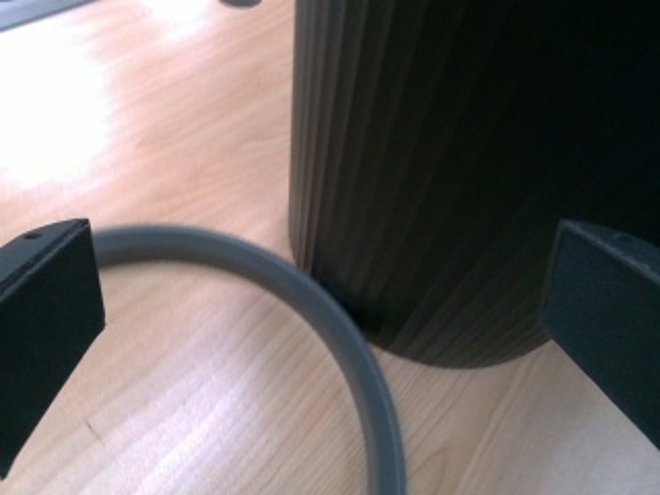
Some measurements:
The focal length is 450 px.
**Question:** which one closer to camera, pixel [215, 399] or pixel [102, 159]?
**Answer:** Pixel [215, 399]

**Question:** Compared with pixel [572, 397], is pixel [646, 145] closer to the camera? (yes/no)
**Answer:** Yes

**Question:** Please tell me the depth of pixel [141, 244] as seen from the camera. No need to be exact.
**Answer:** 261 mm

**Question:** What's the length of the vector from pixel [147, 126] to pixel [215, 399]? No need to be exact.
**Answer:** 227 mm

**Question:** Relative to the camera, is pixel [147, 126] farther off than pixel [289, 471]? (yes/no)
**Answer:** Yes

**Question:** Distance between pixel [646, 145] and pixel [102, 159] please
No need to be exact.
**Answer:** 321 mm

